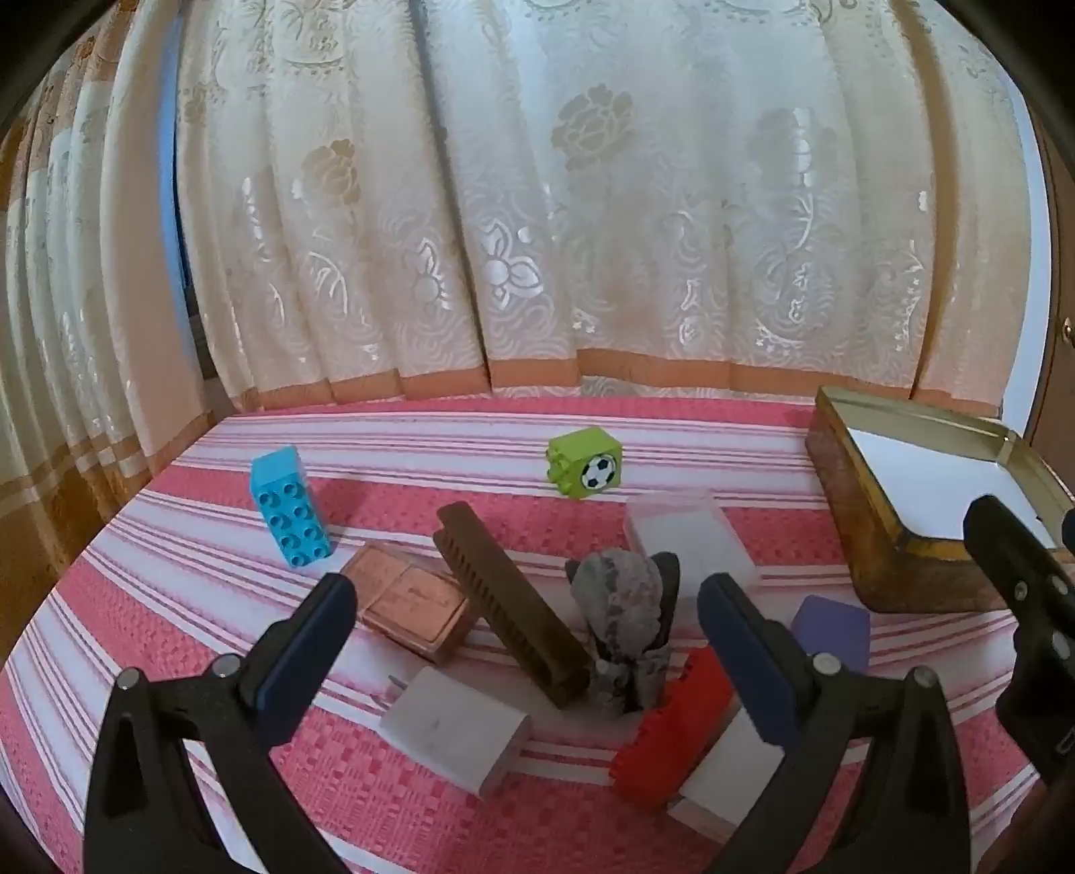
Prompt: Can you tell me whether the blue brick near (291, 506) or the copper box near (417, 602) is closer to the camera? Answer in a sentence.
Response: Comparing how far the blue brick near (291, 506) and the copper box near (417, 602) are from the camera, the nearer is the copper box.

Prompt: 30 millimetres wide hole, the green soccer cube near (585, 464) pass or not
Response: no

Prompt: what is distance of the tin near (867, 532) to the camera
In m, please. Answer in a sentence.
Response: From the viewpoint of this photo, the tin near (867, 532) is 0.164 metres away.

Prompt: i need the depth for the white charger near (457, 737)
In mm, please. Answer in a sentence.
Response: The depth of the white charger near (457, 737) is 119 millimetres.

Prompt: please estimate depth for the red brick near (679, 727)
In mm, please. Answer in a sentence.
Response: From where the picture was taken, the red brick near (679, 727) is about 106 millimetres away.

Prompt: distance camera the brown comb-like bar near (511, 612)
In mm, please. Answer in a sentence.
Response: Relative to the camera, the brown comb-like bar near (511, 612) sits at a depth of 153 millimetres.

